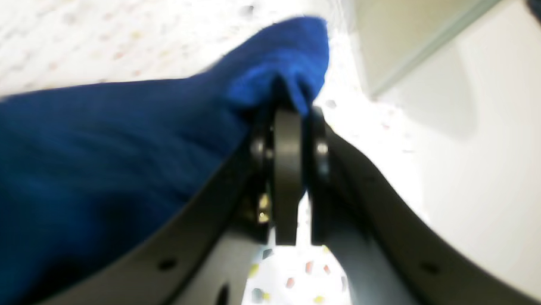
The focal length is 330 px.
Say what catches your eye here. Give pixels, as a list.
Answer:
- t-shirt (93, 142)

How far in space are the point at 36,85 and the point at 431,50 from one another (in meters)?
0.374

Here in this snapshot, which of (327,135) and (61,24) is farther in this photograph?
(61,24)

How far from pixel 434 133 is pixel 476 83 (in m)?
0.117

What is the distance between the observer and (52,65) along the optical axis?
0.324 m

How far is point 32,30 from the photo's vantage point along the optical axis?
1.077 ft

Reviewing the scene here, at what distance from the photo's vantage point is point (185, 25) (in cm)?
36.3

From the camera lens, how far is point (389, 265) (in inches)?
2.29

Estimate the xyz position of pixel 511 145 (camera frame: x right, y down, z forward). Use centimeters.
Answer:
(33.2, -1.0, 42.1)

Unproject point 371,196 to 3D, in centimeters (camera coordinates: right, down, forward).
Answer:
(2.4, 1.0, 7.5)

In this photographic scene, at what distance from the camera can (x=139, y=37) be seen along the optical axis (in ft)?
1.146

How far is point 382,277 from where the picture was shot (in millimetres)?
63

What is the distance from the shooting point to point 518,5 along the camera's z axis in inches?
19.75

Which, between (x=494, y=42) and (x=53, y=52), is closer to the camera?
(x=53, y=52)

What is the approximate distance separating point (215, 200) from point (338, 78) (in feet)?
1.114

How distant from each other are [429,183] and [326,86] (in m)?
0.169

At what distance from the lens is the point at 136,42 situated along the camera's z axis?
348mm

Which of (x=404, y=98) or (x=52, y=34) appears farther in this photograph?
(x=404, y=98)
